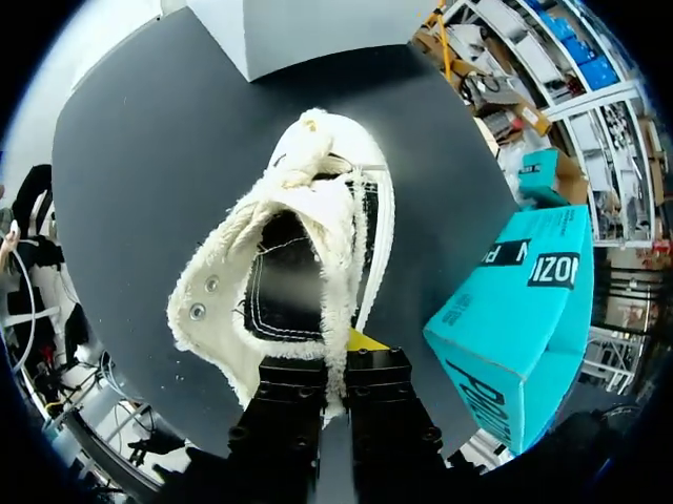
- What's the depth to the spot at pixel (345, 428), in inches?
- 9.1 in
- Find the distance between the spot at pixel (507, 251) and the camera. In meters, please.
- 0.245 m
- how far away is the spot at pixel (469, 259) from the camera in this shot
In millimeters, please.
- 275 mm
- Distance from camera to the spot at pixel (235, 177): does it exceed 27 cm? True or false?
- false
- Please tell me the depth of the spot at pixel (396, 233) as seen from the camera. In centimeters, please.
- 24.5 cm
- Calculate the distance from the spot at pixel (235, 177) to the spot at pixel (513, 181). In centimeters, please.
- 153.0 cm
